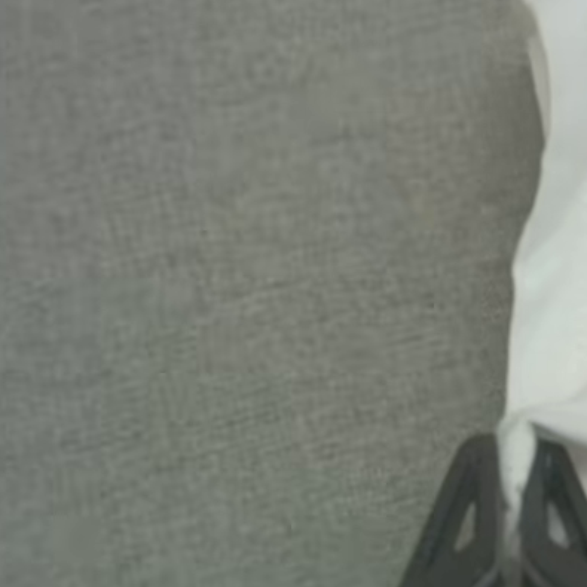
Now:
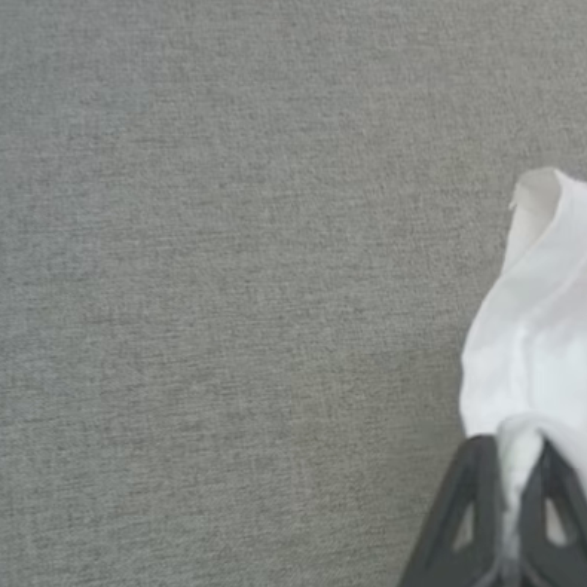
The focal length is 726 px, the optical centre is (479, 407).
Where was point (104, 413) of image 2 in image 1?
[370, 263]
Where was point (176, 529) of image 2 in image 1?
[504, 414]
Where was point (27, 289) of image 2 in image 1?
[227, 108]
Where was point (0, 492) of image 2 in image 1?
[253, 389]
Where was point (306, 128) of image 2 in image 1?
out of view
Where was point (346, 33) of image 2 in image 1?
out of view
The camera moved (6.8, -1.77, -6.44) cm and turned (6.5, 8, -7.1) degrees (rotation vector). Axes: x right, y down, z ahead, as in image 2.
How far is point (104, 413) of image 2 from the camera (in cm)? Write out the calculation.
Match in image 1: (370, 263)
Lens distortion: small
Corrected for the turn = (370, 263) rotated by (-6.5, -8, 7.1) degrees = (280, 325)
Shift in x = 280 - 104 = 176 px
Pixels from centre = 280 - 479 = -199 px
Depth = (focal length × move right - pixels from centre × move ahead) / shift = (726 × 6.8 - (-199) × (-6.44)) / 176 = (4936.8 - 1281.56) / 176 = 3655.24 / 176 = 20.8 cm
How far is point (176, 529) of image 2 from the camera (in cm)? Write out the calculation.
Match in image 1: (504, 414)
Lens distortion: small
Corrected for the turn = (504, 414) rotated by (-6.5, -8, 7.1) degrees = (396, 494)
Shift in x = 396 - 176 = 220 px
Pixels from centre = 396 - 479 = -83 px
Depth = (focal length × move right - pixels from centre × move ahead) / shift = (726 × 6.8 - (-83) × (-6.44)) / 220 = (4936.8 - 534.52) / 220 = 4402.28 / 220 = 20.0 cm
